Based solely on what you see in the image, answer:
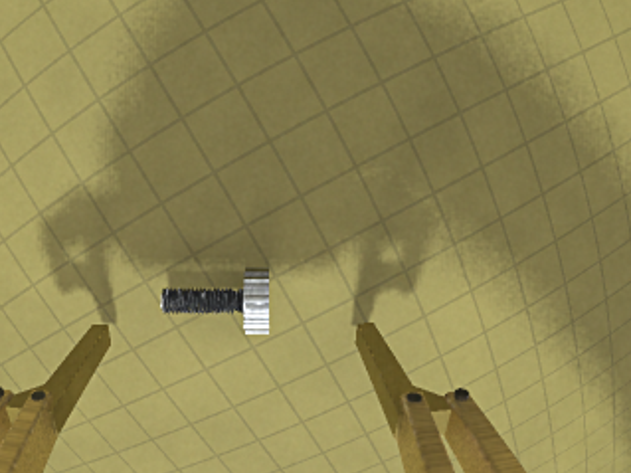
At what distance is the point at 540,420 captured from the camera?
21.3cm

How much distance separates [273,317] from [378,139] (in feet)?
0.27

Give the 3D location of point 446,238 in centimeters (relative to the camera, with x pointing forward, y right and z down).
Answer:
(17.7, 5.3, 0.0)

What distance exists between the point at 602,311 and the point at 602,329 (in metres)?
0.01

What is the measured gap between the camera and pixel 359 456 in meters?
0.20

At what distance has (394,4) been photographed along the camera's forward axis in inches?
5.89

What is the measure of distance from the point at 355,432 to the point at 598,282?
14.1cm

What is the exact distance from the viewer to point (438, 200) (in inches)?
6.77

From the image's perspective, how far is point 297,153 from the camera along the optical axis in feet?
0.53

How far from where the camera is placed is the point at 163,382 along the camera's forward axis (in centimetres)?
18.1

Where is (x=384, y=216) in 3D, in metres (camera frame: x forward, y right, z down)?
(0.171, 0.027, -0.008)

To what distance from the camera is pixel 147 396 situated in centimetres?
18.3

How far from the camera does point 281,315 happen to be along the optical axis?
7.01 inches
